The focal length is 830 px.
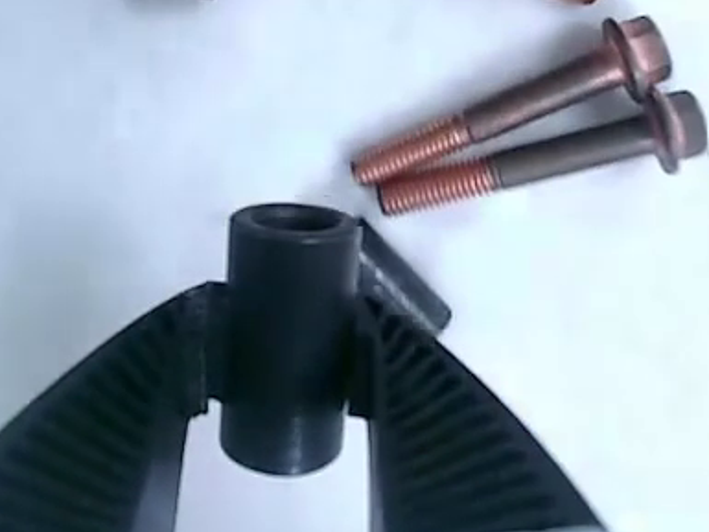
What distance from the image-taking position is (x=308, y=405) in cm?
12.8

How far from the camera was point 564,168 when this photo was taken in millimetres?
191

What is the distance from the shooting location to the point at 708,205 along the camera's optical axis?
20.4 centimetres

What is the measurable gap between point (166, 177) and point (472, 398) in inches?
4.85

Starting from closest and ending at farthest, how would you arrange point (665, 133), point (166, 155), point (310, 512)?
point (665, 133) < point (166, 155) < point (310, 512)

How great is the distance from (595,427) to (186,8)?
0.494 ft

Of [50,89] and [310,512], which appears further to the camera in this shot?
[310,512]

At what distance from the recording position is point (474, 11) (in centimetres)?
18.9

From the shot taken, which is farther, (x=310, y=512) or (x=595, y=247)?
(x=310, y=512)

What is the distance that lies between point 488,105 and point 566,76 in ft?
0.058

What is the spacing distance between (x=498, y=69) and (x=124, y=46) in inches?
3.55

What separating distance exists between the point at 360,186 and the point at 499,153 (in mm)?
35

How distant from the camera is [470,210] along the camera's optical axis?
20.7 cm

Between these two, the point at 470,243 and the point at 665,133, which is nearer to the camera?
the point at 665,133

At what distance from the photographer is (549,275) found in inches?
8.36

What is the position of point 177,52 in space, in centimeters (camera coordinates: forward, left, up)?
(19.6, 4.3, 5.2)

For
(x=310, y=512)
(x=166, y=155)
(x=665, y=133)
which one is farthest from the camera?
(x=310, y=512)

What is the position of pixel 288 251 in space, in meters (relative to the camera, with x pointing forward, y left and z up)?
(0.119, 0.010, 0.002)

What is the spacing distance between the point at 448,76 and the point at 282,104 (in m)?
0.040

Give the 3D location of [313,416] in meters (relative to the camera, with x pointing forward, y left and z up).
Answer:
(0.129, 0.006, -0.023)

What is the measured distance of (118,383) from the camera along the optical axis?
10.9 cm

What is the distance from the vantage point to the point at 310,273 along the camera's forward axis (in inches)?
4.77

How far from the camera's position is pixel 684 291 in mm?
212
